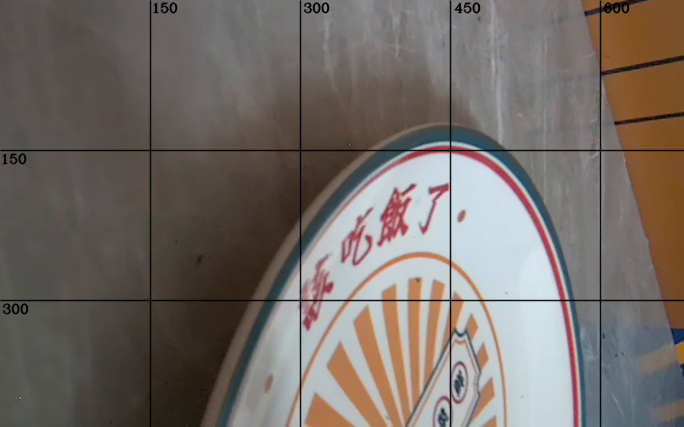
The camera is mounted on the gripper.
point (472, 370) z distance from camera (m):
0.181
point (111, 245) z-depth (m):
0.091
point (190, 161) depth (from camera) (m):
0.105
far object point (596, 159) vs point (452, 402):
point (596, 159)
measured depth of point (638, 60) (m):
0.352
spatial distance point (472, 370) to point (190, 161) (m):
0.113
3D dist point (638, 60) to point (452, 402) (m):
0.254
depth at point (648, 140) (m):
0.387
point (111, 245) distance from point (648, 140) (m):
0.368
